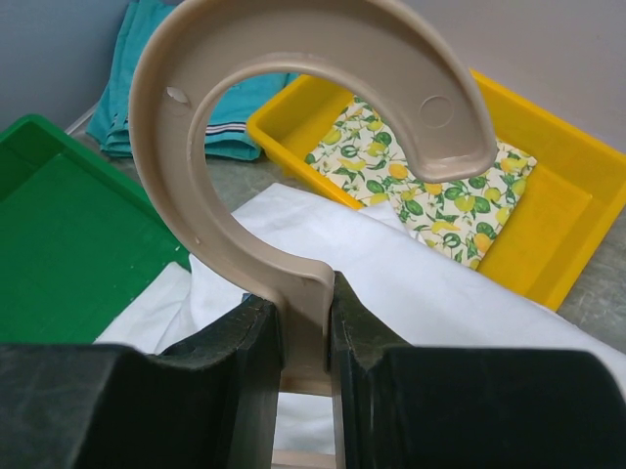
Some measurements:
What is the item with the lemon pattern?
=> It is a piece of cloth printed with lemons and green leaves.
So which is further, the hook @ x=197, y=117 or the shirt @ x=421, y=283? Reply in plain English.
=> Between the hook @ x=197, y=117 and the shirt @ x=421, y=283, the one lying at greater depth is the shirt.
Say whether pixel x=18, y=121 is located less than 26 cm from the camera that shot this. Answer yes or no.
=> no
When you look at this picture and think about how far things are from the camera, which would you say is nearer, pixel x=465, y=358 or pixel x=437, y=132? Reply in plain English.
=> From the camera's viewpoint, the closer of pixel x=465, y=358 and pixel x=437, y=132 is pixel x=465, y=358.
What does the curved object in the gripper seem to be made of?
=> Beige plastic
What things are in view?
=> A beige hook-shaped object held by a black gripper, a green tray, a yellow tray, a lemon-print cloth, a white cloth and a folded teal cloth.
